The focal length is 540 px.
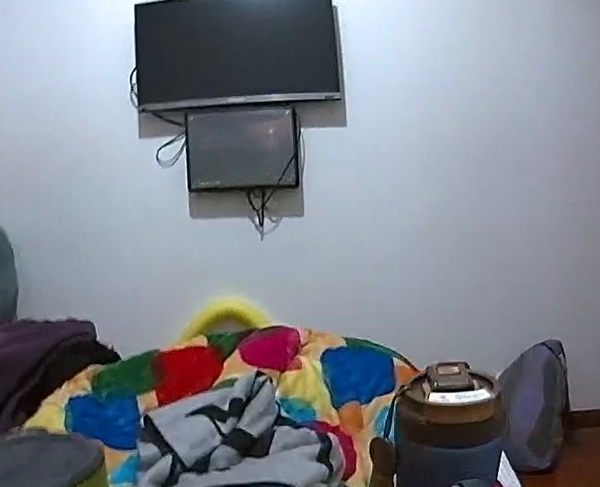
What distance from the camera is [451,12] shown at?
76.58 inches

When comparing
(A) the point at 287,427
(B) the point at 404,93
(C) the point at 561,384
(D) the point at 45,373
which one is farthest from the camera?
(B) the point at 404,93

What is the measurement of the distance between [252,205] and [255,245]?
0.15 m

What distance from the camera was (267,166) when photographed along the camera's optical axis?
1.93 m

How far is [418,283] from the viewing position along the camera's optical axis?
203.0 centimetres

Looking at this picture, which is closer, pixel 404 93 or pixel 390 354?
pixel 390 354

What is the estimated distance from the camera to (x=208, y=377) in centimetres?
99.3

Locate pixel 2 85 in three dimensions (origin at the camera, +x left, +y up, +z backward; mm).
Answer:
(1213, 722, -1974)

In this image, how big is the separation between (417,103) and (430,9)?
0.40 m

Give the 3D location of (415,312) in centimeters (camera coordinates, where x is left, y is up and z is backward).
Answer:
(-44.8, -25.2, -203.8)

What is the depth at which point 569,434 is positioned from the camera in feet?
6.75

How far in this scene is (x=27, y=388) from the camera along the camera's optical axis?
971mm

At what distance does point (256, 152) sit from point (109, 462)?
1.32 meters

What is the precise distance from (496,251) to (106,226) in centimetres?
152.0

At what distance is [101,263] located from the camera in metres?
2.04

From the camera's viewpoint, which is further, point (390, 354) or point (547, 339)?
point (547, 339)

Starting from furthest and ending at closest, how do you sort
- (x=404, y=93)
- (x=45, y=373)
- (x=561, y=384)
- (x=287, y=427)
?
1. (x=404, y=93)
2. (x=561, y=384)
3. (x=45, y=373)
4. (x=287, y=427)

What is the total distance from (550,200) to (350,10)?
1053 millimetres

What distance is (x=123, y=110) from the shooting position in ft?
6.51

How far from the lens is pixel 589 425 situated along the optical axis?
6.806 ft

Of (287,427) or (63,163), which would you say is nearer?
(287,427)

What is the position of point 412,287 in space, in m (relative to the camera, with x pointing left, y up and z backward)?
(-0.433, -0.159, -2.033)

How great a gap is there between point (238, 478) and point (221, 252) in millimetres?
1424
